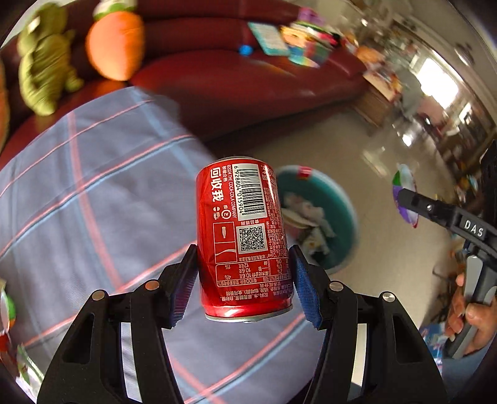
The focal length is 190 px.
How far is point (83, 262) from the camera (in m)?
0.165
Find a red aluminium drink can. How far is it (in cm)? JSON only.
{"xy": [244, 269], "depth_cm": 9.3}
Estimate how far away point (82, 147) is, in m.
0.243
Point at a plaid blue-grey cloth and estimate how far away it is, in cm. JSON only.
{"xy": [97, 201], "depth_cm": 20.7}
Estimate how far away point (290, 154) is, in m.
1.066
